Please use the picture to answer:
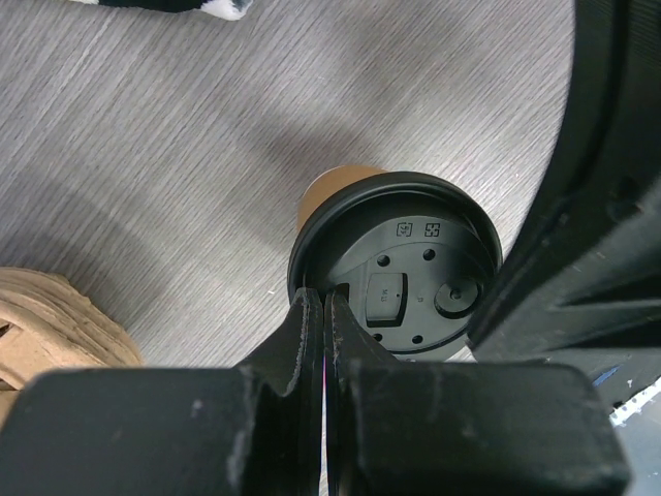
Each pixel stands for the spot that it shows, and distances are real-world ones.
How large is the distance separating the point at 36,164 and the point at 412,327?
0.207 m

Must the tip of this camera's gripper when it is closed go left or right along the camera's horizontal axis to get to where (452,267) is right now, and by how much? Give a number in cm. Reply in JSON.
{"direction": "right", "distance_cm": 5.0}

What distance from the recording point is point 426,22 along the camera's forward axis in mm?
218

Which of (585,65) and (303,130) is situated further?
(303,130)

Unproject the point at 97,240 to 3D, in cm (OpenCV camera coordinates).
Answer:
(-13.4, -0.6, 23.0)

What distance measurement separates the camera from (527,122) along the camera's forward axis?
250 millimetres

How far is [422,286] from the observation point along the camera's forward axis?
6.13 inches

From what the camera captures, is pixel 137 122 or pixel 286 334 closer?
pixel 286 334

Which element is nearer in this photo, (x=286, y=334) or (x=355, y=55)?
(x=286, y=334)

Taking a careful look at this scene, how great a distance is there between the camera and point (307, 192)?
0.731 ft

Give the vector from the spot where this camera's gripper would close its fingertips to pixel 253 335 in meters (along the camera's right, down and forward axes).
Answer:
(-0.049, 0.039, 0.123)

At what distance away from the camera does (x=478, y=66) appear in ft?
0.761

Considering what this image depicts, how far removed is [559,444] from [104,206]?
0.799ft

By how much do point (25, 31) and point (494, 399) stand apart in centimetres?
24.8

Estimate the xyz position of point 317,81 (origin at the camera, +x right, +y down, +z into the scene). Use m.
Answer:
(-0.008, -0.092, 0.219)

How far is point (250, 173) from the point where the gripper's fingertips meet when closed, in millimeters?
112

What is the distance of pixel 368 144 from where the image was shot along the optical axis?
238mm

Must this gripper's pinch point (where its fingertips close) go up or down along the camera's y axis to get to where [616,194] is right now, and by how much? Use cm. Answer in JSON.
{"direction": "up", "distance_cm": 3.0}

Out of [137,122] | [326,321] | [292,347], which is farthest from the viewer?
[137,122]

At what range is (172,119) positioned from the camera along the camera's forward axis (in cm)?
21.3

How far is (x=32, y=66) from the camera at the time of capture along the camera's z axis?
0.193 metres

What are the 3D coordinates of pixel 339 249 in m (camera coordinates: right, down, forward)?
(0.003, 0.000, 0.144)

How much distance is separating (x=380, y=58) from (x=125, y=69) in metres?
0.132

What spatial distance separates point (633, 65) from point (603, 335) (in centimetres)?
7.9

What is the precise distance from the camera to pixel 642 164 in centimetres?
7.8

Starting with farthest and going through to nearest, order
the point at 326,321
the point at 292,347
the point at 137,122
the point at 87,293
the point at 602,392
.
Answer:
the point at 602,392 → the point at 87,293 → the point at 137,122 → the point at 326,321 → the point at 292,347

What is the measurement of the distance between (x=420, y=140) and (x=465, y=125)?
0.029 meters
